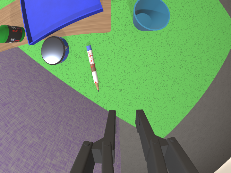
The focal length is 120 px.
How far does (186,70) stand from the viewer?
33.8 cm

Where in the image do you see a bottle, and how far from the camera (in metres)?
(11,34), 0.232 metres

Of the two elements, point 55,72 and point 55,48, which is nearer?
point 55,48

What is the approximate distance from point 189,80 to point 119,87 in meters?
0.244

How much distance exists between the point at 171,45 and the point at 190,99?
21.4 centimetres

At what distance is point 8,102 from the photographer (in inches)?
15.77

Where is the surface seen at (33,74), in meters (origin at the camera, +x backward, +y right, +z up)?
(-0.711, -0.605, 0.086)

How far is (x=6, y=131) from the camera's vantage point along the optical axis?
0.295 meters

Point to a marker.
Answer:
(92, 66)

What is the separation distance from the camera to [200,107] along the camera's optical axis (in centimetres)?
113.3

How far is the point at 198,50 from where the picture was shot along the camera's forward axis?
0.314 meters

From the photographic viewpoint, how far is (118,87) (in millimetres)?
358

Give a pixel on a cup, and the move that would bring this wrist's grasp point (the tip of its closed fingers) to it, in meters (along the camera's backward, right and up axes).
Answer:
[150,15], offset (-0.139, 0.087, 0.236)

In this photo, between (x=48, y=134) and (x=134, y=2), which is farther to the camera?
(x=48, y=134)

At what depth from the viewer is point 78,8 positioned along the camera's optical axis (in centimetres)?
27.7

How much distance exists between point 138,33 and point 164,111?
0.275m

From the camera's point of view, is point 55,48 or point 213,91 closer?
point 55,48

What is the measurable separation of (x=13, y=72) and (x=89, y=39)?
65.8cm

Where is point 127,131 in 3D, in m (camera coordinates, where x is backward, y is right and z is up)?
(-1.220, 0.130, -0.506)

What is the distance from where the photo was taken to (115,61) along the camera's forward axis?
333mm

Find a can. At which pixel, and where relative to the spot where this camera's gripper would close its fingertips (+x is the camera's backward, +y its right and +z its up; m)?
[55, 50], offset (-0.151, -0.182, 0.137)
